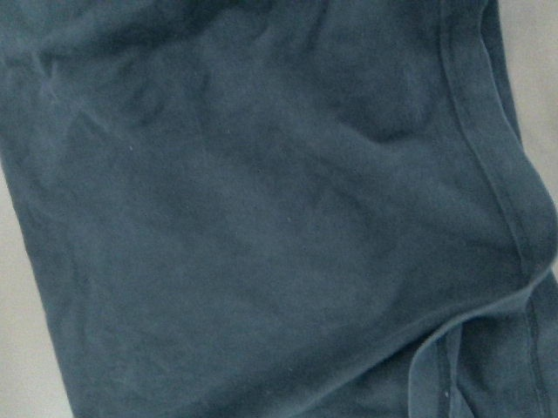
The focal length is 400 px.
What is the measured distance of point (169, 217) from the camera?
277 millimetres

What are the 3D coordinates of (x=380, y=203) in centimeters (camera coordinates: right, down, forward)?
(5.7, -0.3, 23.1)

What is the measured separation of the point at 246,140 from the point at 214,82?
0.042 metres

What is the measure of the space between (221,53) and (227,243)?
0.393ft

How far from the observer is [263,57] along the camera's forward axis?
23.8 cm

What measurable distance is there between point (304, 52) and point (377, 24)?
4.2 centimetres

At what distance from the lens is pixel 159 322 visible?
0.297m

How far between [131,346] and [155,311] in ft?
0.125

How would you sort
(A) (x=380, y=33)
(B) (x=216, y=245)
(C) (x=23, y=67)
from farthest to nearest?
(C) (x=23, y=67)
(B) (x=216, y=245)
(A) (x=380, y=33)

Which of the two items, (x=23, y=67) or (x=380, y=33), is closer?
(x=380, y=33)

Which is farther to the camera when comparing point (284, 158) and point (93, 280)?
point (93, 280)

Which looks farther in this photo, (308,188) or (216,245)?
(216,245)

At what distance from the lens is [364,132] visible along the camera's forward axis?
227 millimetres

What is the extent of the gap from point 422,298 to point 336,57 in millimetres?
146

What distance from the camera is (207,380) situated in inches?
11.32

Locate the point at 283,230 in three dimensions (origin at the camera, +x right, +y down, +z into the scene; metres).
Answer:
(0.002, 0.014, 0.252)

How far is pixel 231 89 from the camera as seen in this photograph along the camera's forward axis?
0.248 meters

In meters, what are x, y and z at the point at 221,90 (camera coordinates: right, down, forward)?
(-0.037, -0.073, 0.251)

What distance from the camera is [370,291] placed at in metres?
0.239

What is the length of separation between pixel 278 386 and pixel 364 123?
0.179m

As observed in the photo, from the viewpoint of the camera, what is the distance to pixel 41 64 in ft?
0.929

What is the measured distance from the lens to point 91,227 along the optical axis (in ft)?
0.990

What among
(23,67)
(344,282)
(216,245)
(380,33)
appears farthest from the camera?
(23,67)
